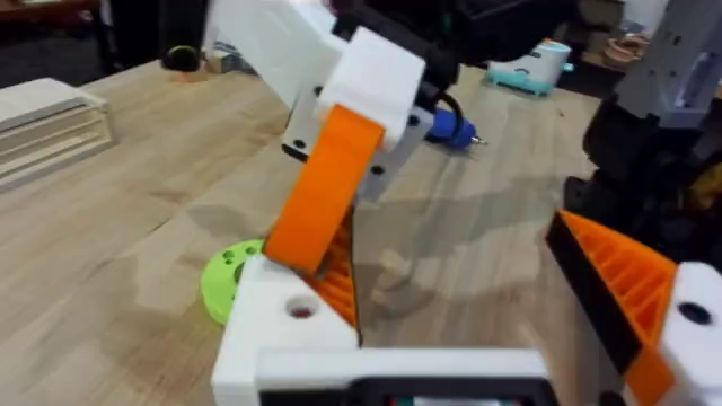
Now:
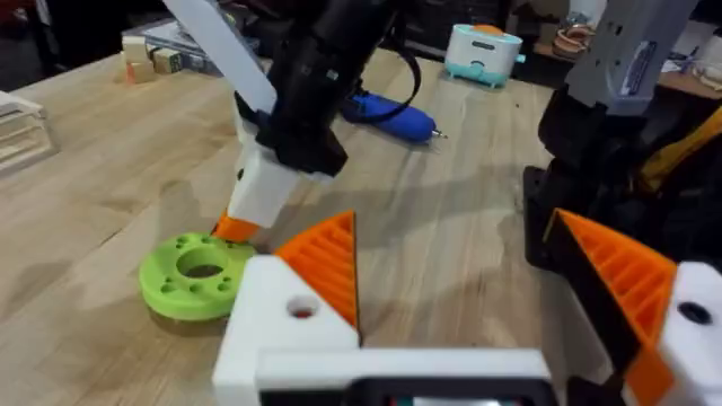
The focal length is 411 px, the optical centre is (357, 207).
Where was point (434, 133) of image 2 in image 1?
[474, 140]
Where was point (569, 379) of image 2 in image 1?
[602, 393]
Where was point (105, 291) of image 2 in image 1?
[153, 275]
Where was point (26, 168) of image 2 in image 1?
[88, 158]
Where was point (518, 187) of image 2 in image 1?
[558, 198]
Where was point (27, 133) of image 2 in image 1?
[91, 126]
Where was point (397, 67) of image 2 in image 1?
hidden
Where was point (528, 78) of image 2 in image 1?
[574, 87]
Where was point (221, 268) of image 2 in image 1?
hidden
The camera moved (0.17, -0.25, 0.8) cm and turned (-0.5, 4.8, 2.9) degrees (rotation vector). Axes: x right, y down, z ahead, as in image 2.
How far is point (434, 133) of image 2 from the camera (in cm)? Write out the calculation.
In image 1: (474, 140)
Lens distortion: small
With the camera's turn undone = (474, 140) rotated by (0.5, -4.8, -2.9) degrees = (434, 133)
Shift in x = 434 - 434 = 0 px, too small to triangulate
Estimated depth ≈ 60.6 cm
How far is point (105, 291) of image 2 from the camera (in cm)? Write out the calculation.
In image 1: (153, 275)
Lens distortion: small
With the camera's turn undone = (153, 275) rotated by (0.5, -4.8, -2.9) degrees = (112, 286)
Shift in x = 112 - 105 = 7 px, too small to triangulate
Estimated depth ≈ 33.0 cm
